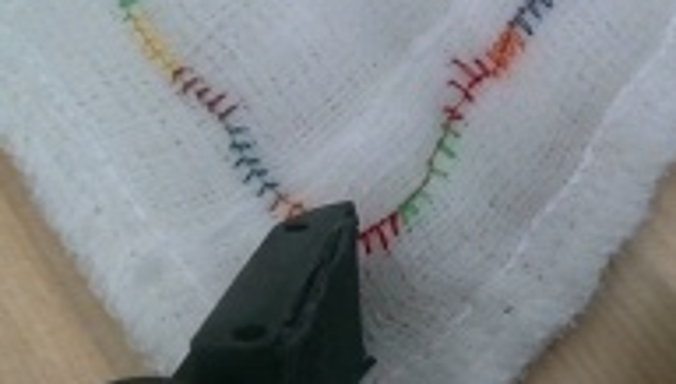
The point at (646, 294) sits 107 millimetres from the camera.
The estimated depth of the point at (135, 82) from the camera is 108 millimetres.
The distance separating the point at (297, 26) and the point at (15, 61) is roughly 37 millimetres.
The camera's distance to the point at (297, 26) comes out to 109 millimetres.
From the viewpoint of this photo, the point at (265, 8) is 111 millimetres away.
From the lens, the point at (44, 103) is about 109 millimetres away.
